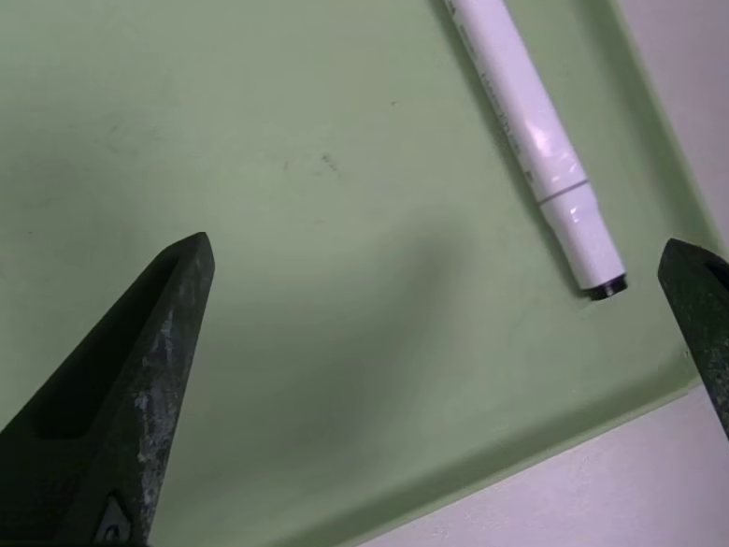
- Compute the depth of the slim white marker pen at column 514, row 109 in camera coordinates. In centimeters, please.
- 19.1cm.
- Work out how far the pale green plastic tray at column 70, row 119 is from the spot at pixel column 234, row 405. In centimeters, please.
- 10.7cm.
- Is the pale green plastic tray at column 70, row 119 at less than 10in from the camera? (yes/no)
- Yes.
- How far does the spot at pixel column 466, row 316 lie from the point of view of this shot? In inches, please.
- 7.8in.
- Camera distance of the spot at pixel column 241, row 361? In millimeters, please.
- 195mm.
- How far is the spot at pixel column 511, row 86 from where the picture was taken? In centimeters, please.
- 19.0cm.
